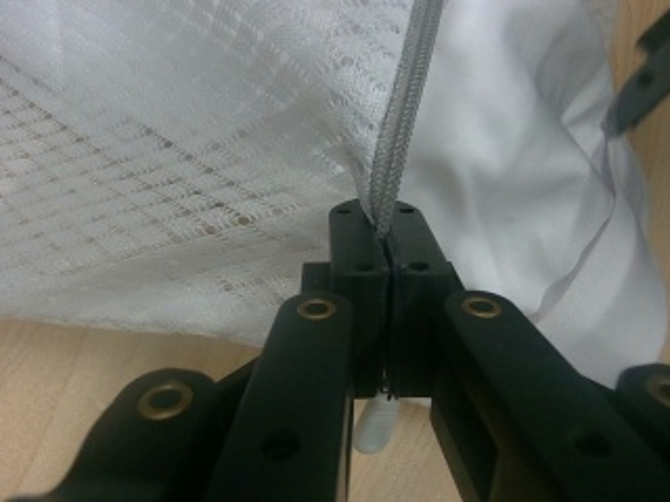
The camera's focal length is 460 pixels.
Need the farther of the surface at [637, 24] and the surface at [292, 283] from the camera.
The surface at [637, 24]

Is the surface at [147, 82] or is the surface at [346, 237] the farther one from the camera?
The surface at [147, 82]

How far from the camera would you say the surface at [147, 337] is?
0.149 metres

